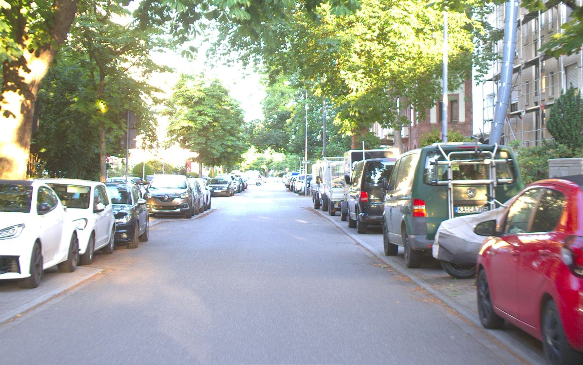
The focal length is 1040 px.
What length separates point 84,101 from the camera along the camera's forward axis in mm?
33009

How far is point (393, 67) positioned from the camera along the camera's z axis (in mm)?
41091

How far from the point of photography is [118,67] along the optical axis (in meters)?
32.1

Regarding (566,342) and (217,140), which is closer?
(566,342)

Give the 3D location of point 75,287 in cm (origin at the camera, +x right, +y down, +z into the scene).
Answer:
(-293, 148, 1421)

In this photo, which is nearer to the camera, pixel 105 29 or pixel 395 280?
pixel 395 280

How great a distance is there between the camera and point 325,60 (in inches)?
1576

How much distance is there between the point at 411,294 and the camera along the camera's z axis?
43.5ft

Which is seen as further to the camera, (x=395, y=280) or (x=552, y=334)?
(x=395, y=280)

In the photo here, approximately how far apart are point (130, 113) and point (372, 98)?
1013 cm

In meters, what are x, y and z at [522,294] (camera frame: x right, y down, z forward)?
(1.93, 0.95, 8.64)

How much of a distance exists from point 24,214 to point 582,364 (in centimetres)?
894

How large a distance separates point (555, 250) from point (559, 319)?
558 mm

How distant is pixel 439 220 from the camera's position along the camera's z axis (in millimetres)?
15993

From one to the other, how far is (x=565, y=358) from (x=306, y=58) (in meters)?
32.6

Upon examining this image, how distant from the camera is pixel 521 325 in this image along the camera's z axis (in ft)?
28.3

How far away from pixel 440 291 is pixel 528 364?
5.12 metres

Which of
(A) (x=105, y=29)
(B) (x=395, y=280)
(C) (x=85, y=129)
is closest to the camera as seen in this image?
(B) (x=395, y=280)

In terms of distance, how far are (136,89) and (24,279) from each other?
64.1 ft

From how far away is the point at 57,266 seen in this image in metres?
14.9

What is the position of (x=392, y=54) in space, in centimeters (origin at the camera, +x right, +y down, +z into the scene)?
(385, -462, 3902)

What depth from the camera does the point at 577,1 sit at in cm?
1297

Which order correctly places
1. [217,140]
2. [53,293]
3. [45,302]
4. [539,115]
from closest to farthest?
1. [45,302]
2. [53,293]
3. [539,115]
4. [217,140]
